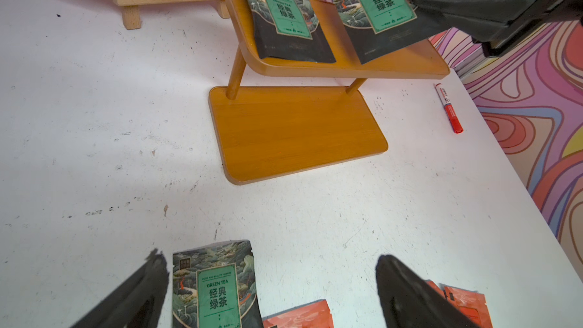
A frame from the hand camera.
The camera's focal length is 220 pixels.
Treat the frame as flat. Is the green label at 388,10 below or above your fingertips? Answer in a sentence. In the frame, the green label at 388,10 is above the fingertips.
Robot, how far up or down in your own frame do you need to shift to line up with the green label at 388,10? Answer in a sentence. The green label at 388,10 is 3.9 in up.
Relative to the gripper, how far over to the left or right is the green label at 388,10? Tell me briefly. About 4.2 in to the right, I think.
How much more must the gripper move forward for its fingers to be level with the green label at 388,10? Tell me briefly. 6.5 in more.
